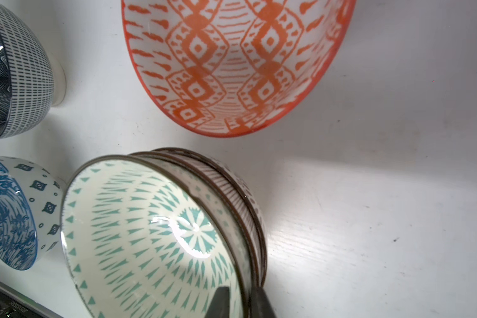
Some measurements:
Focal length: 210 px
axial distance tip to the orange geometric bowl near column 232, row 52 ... 10.2 centimeters
